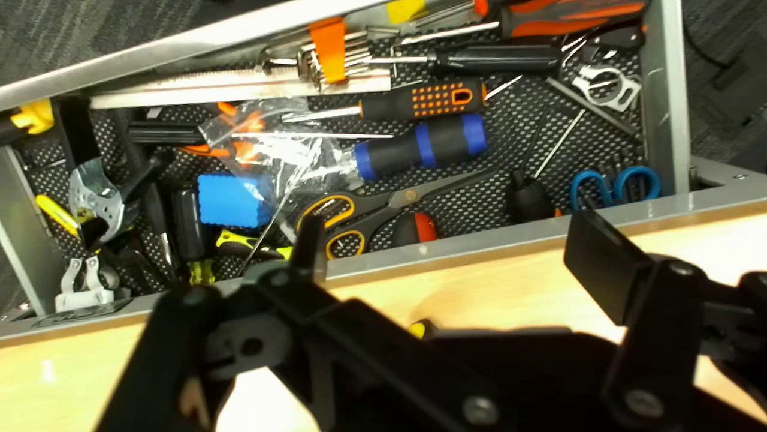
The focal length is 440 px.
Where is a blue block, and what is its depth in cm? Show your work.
Position in the image: (233, 199)
Edges: (197, 197), (273, 203)
Size in pixels = sqrt((273 - 197)^2 + (203 - 197)^2) = 76 px
Real size ≈ 7.0 cm
Distance from the camera = focal length * real size / size in pixels = 440 * 7.0 / 76 = 40.5 cm
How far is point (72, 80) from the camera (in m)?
0.355
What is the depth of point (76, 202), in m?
0.398
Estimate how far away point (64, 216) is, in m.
0.435
